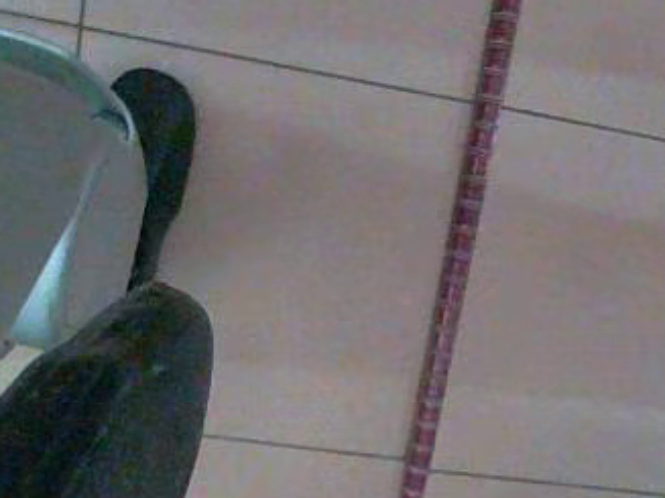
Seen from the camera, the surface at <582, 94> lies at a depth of 63.2 cm.
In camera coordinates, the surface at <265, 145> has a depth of 63.4 cm.
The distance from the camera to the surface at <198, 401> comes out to 9.9 cm.
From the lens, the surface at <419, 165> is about 64.2 cm away.
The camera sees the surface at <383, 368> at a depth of 67.0 cm.
